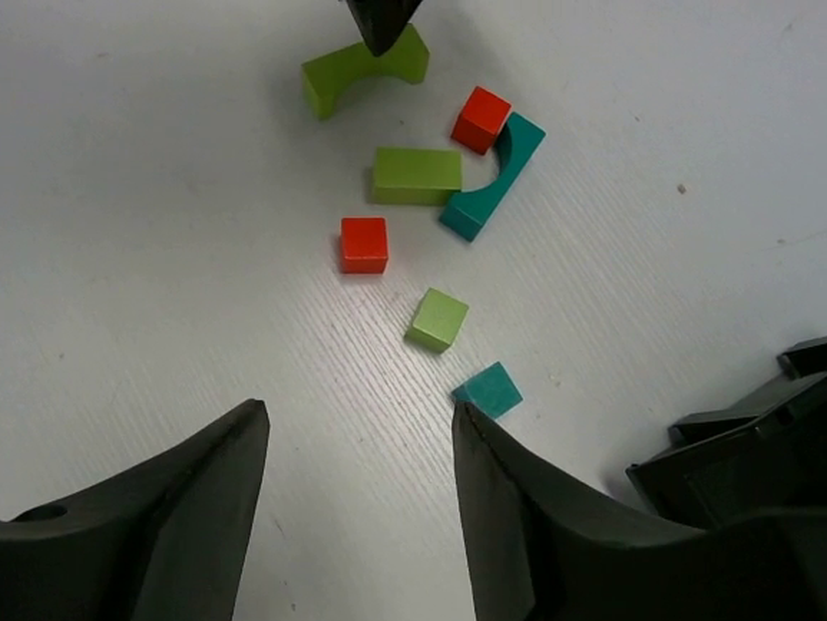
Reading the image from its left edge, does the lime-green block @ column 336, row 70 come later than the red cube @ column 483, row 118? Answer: no
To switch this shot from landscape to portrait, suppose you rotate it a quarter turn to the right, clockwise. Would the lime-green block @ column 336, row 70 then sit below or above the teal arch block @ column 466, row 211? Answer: above
